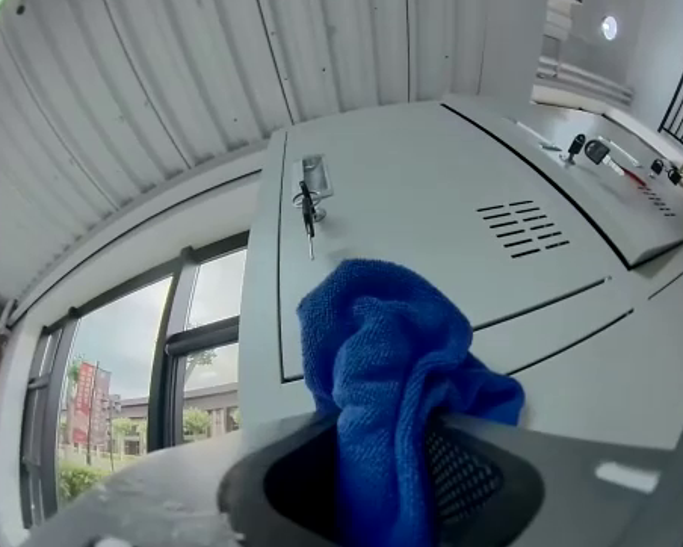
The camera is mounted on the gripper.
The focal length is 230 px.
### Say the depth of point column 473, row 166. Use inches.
about 8.1 inches

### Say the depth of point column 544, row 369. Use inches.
about 3.7 inches

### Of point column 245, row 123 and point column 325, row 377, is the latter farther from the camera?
no

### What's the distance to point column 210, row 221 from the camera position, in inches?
about 55.8 inches

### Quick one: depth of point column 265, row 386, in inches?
about 5.0 inches

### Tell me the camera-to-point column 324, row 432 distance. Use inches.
about 2.9 inches

